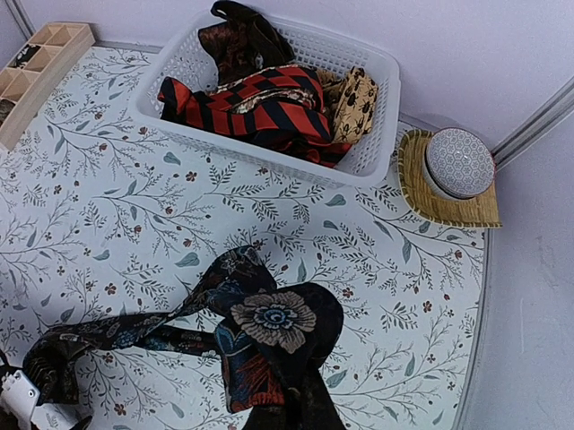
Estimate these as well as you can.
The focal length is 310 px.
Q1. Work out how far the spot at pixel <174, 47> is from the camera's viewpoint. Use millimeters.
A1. Roughly 392 mm

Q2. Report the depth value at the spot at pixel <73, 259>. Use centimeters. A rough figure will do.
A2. Roughly 37 cm

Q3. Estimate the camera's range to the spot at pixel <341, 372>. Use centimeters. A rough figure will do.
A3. Roughly 36 cm

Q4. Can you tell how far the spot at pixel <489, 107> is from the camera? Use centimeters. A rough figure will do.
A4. Roughly 45 cm

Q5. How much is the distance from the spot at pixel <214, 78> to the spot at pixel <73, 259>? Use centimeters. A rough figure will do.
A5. Roughly 38 cm

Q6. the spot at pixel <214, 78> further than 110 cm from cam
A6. No

